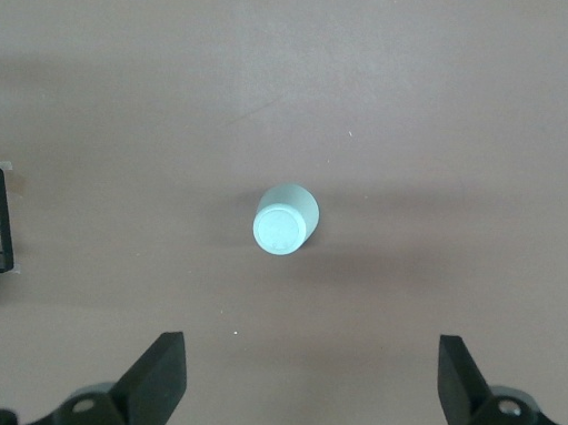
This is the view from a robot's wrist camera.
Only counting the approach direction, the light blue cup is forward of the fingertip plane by 288 millimetres.
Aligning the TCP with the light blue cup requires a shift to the left.
